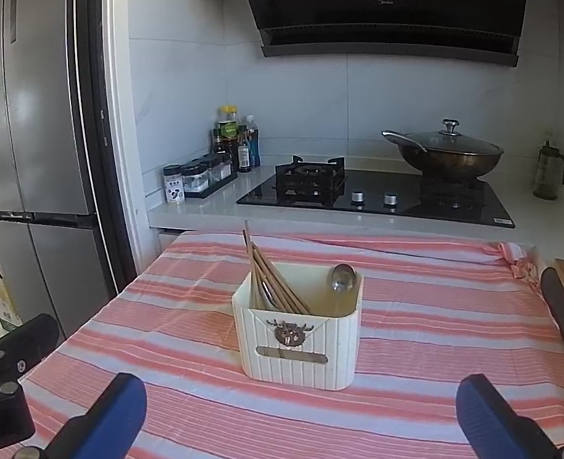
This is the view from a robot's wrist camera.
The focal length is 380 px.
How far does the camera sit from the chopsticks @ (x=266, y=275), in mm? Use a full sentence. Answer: Measured from the camera, the chopsticks @ (x=266, y=275) is 549 millimetres away.
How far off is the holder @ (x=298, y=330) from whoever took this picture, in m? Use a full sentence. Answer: The holder @ (x=298, y=330) is at a depth of 0.447 metres.
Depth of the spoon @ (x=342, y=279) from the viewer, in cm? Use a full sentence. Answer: The depth of the spoon @ (x=342, y=279) is 53.8 centimetres.
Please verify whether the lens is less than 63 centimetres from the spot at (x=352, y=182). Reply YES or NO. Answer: NO
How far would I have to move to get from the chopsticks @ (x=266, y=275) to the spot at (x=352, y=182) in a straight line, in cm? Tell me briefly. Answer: Straight-line distance, the chopsticks @ (x=266, y=275) to the spot at (x=352, y=182): 71.9 centimetres.
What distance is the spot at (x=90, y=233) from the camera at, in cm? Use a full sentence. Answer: The spot at (x=90, y=233) sits 108.8 centimetres from the camera.
